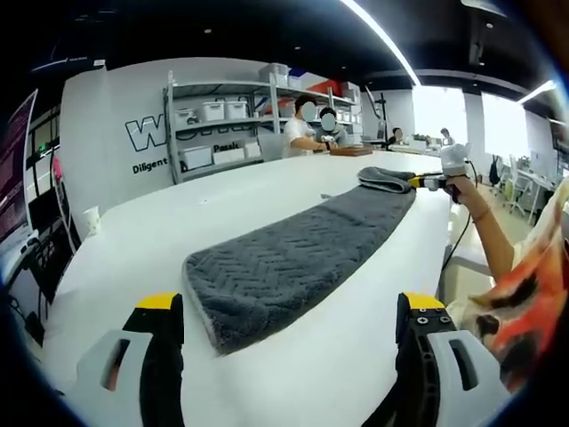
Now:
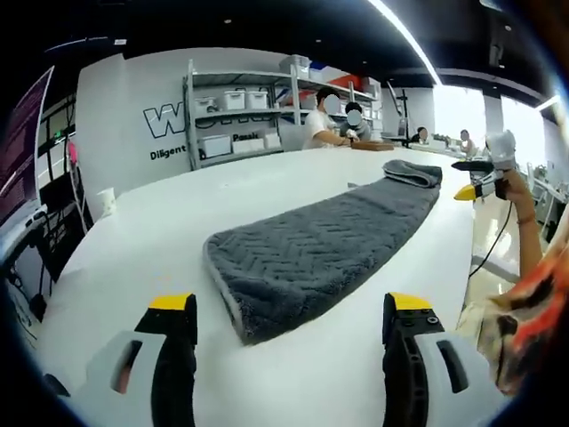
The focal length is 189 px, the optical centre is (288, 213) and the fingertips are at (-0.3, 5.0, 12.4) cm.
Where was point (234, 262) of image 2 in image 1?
[209, 280]
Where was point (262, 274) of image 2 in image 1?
[233, 291]
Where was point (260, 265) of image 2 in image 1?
[231, 283]
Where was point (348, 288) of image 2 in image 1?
[311, 302]
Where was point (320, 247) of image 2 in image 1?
[286, 264]
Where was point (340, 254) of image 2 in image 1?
[304, 270]
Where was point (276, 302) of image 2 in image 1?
[243, 317]
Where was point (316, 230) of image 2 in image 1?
[284, 247]
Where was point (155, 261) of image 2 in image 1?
[140, 280]
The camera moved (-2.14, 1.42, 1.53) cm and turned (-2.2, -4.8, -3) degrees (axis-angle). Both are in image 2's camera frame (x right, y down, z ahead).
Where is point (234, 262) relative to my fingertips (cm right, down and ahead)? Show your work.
Same point in image 1: (209, 280)
Lens distortion: too large to triangulate
Estimated depth ≈ 18.6 cm
Right of the camera ≈ -5.6 cm
Down from the camera ≈ 5.1 cm
Offset = (right, down, depth) − fingertips = (-5.6, 5.1, 18.6) − (-0.3, 5.0, 12.4) = (-5.3, 0.1, 6.2) cm
Would closing now pinch that exact spot? no
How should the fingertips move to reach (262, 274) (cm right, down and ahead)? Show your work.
Same point in image 1: (233, 291)
Lens distortion: too large to triangulate
Estimated depth ≈ 16.4 cm
Right of the camera ≈ -2.3 cm
Down from the camera ≈ 5.5 cm
Offset = (right, down, depth) − fingertips = (-2.3, 5.5, 16.4) − (-0.3, 5.0, 12.4) = (-2.0, 0.5, 4.0) cm
Would closing now pinch that exact spot? no
